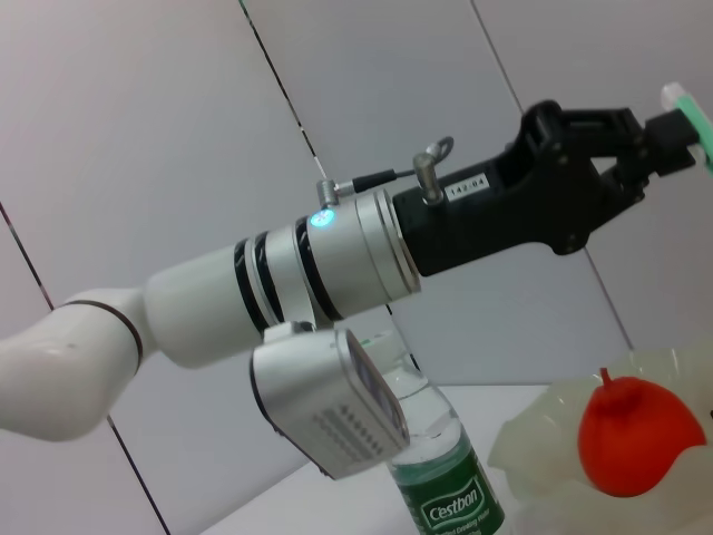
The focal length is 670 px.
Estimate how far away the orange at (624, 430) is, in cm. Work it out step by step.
Actual span: about 8.1 cm
Edge pixels: (583, 465), (670, 392)
Span in the image = sqrt((670 - 583)^2 + (465 - 392)^2) = 114 px
Distance = focal length * actual span / span in the image = 670 * 8.1 / 114 = 47.6 cm
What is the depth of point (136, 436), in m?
0.84
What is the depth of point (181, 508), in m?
0.85
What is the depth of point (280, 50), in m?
0.93
